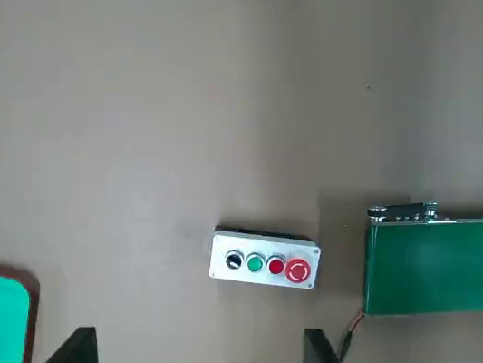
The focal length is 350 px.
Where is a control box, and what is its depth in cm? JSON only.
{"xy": [263, 258], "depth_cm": 55.4}
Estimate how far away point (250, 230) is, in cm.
61.6
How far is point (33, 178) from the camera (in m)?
0.595
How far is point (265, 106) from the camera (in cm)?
57.4
